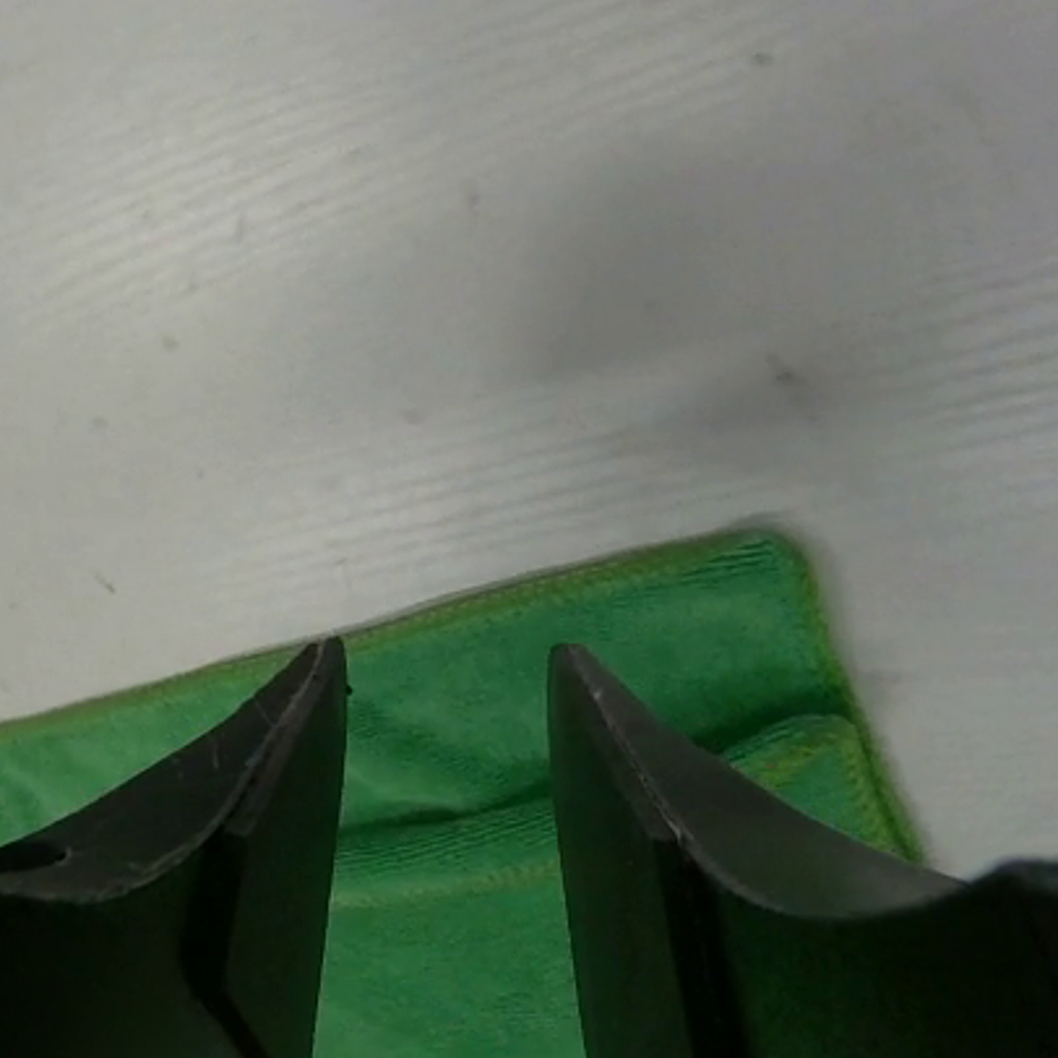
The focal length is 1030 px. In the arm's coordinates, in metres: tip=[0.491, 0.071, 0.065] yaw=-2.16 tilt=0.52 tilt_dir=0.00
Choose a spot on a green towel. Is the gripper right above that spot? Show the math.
Green towel: at (446, 1028)
Spot straight below the gripper: (532, 512)
Error right in the image ≈ -0.019 m
Error up in the image ≈ -0.157 m
Image right, in the arm's axes = (cos(yaw), sin(yaw)) = (cos(-2.16), sin(-2.16)) = (-0.556, -0.831)
Image up, in the arm's axes = (-sin(yaw), cos(yaw)) = (0.831, -0.556)
Move = error right × image right + error up × image up = -0.019 × (-0.556, -0.831) + (-0.157) × (0.831, -0.556) = (-0.120, 0.103) m
Goal = tip + move = (0.491, 0.071) + (-0.120, 0.103) = (0.371, 0.174) m
Distance to move = √((-0.120)² + 0.103²) = 0.158 m
Lined up (within 0.02 m)? 0.158 ≥ 0.02, so no
